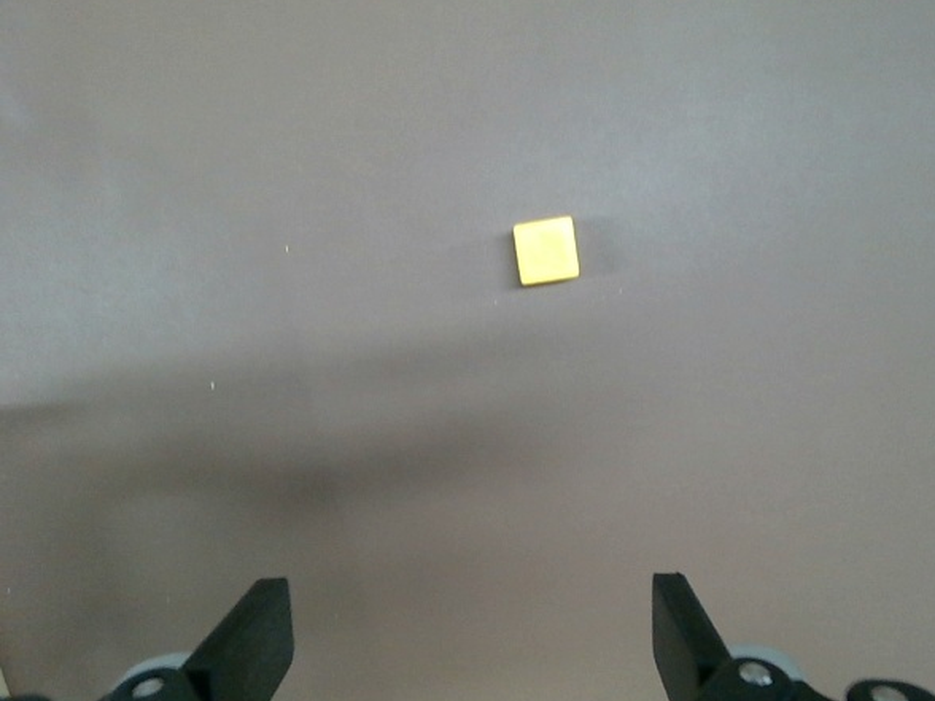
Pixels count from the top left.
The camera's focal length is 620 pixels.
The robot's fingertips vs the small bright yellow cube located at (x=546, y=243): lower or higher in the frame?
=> Lower.
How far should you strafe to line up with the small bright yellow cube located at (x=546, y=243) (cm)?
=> 4.4 cm to the right.
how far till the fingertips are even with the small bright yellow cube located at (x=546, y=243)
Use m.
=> About 0.389 m.
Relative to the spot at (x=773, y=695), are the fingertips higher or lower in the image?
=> Higher.
